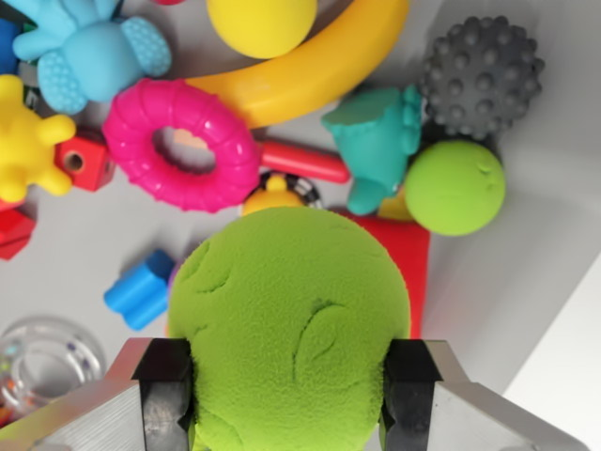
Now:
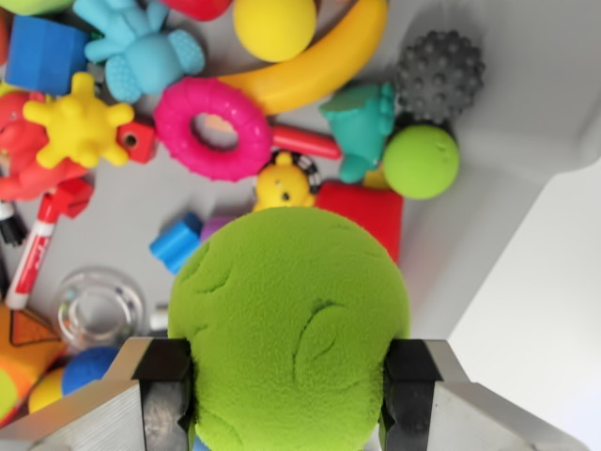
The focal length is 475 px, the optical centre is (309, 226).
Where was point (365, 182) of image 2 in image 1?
[381, 212]
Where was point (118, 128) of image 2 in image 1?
[57, 146]
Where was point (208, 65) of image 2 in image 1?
[176, 63]
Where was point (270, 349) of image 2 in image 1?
moved
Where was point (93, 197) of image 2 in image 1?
[35, 232]
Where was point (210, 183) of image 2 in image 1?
[182, 214]
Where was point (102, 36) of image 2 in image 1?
[35, 26]
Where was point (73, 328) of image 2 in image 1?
[18, 391]
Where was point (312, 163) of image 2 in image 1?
[312, 187]
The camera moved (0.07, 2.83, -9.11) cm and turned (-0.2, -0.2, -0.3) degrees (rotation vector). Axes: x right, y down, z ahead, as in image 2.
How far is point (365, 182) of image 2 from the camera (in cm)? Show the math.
In image 1: (381, 212)
Lens distortion: small
With the camera's turn undone = (381, 212) rotated by (0.2, 0.2, 0.3) degrees = (383, 211)
Disparity in y = 211 - 182 = 29 px
Pixels from centre = 211 - 226 = -15 px
Depth = (focal length * move down - pixels from centre * move ahead) / disparity = (475 * 2.83 - (-15) * (-9.11)) / 29 = (1344.25 - 136.65) / 29 = 1207.6 / 29 = 41.6 cm
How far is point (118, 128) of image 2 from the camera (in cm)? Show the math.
In image 1: (57, 146)
Lens distortion: small
With the camera's turn undone = (57, 146) rotated by (0.2, 0.2, 0.3) degrees = (59, 143)
Disparity in x = 59 - 118 = -59 px
Pixels from centre = 59 - 309 = -250 px
Depth = (focal length * move right - pixels from centre * move ahead) / disparity = (475 * 0.07 - (-250) * (-9.11)) / (-59) = (33.25 - 2277.5) / (-59) = -2244.25 / (-59) = 38.0 cm
